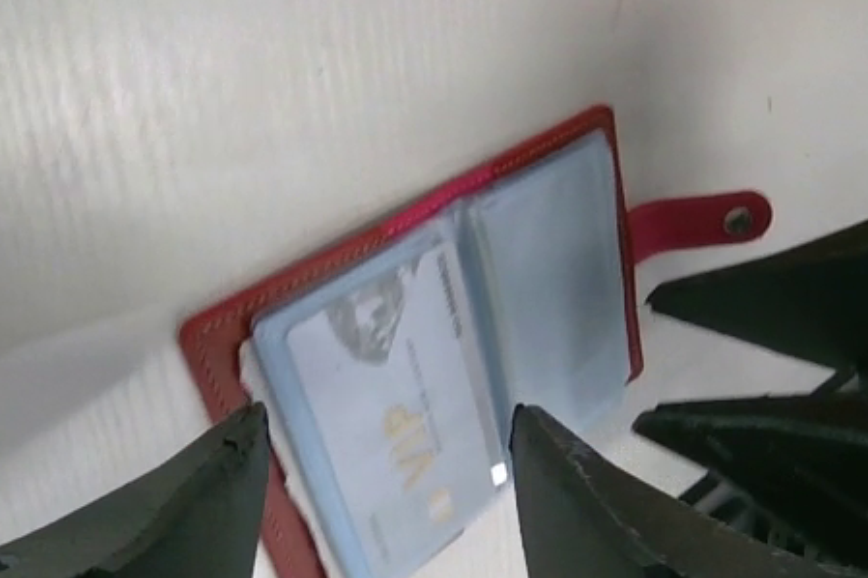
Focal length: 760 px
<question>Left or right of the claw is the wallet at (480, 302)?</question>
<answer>right</answer>
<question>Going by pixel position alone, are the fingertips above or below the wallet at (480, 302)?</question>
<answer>below</answer>
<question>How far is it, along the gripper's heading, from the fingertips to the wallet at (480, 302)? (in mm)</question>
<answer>~62 millimeters</answer>
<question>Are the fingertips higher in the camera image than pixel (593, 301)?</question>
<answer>no</answer>
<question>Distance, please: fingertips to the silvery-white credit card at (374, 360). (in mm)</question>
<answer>~52 millimeters</answer>
